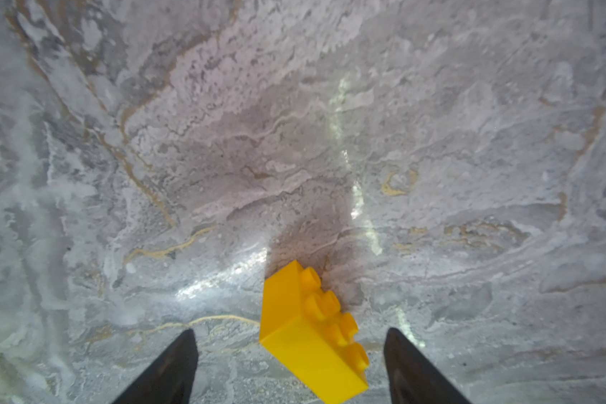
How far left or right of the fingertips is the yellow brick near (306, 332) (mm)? Right by 8mm.
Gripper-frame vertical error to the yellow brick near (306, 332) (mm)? Up by 6mm.
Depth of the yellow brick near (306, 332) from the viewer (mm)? 91mm.
